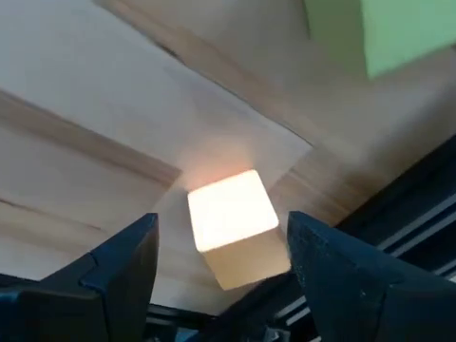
If the frame were rotated by one half-turn, where would the brightly pale block located at (241, 245) sit relative to the green block located at (376, 33), left or right?
Answer:
Right
Is the green block located at (376, 33) the wrong answer to 'which is more to the right in this image, the green block located at (376, 33) or the brightly pale block located at (241, 245)?'
Answer:
No
If this were one lens of a stereo pair, which would show the larger disparity between left and right images: the brightly pale block located at (241, 245) or the green block located at (376, 33)?
Answer:
The green block
